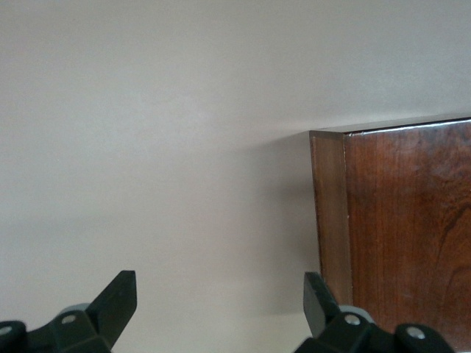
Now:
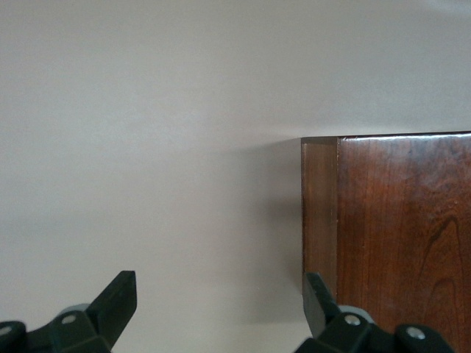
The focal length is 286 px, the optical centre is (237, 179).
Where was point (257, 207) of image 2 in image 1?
[270, 203]
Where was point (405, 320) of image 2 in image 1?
[423, 309]
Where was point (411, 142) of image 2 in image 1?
[420, 132]
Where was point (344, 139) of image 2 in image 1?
[350, 135]
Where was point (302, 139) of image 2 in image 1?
[310, 132]
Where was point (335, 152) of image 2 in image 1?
[342, 148]
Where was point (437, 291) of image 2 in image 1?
[455, 279]
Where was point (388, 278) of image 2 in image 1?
[403, 269]
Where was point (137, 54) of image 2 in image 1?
[140, 62]
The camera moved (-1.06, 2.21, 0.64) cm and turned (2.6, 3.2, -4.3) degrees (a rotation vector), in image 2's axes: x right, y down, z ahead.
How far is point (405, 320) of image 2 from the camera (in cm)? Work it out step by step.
Match in image 1: (423, 309)
Lens distortion: small
With the camera's turn undone = (423, 309) rotated by (-2.6, -3.2, 4.3) degrees = (394, 333)
Parallax in y = 333 − 320 = 13 px
Pixels from centre = 333 − 179 = 154 px
Depth = (focal length × move down − pixels from centre × move ahead) / parallax = (286 × 2.21 − 154 × 0.64) / 13 = (632.06 − 98.56) / 13 = 533.5 / 13 = 41.0 cm
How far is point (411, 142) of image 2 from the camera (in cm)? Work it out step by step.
Match in image 1: (420, 132)
Lens distortion: small
With the camera's turn undone = (420, 132) rotated by (-2.6, -3.2, 4.3) degrees = (400, 159)
Parallax in y = 159 − 142 = 17 px
Pixels from centre = 159 − 179 = -20 px
Depth = (focal length × move down − pixels from centre × move ahead) / parallax = (286 × 2.21 − (-20) × 0.64) / 17 = (632.06 − (-12.8)) / 17 = 644.86 / 17 = 37.9 cm
